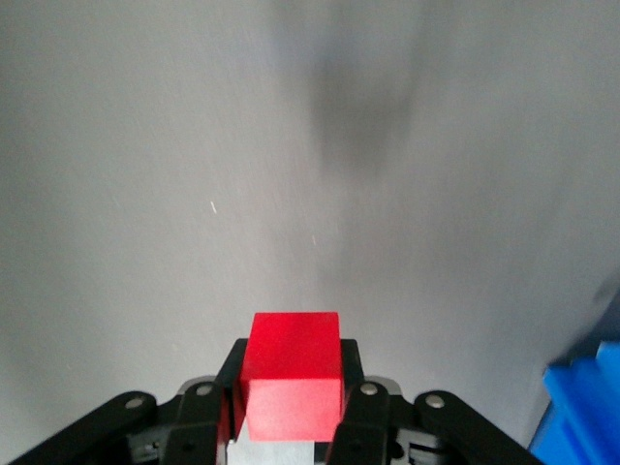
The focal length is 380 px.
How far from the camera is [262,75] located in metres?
0.206

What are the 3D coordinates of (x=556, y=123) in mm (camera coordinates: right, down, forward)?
(143, -65, 218)

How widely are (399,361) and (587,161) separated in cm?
20.9

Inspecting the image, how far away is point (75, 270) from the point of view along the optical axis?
28.0 centimetres

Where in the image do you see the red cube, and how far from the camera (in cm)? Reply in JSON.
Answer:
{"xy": [292, 374], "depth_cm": 13.1}

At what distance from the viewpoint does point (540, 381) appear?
340 mm

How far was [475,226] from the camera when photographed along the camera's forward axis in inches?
10.06

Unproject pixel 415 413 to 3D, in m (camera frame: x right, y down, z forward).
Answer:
(0.030, 0.053, 0.110)

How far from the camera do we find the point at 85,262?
27.5cm

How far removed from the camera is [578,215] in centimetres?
25.0

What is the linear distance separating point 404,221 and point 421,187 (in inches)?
1.04

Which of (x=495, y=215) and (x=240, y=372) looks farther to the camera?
(x=495, y=215)

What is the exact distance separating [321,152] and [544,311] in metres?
0.221

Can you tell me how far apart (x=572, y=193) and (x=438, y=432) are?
212 mm

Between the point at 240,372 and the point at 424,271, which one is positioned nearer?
the point at 240,372

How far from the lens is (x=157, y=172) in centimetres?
23.7

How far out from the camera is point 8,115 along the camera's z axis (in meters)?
0.219

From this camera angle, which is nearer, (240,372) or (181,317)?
(240,372)
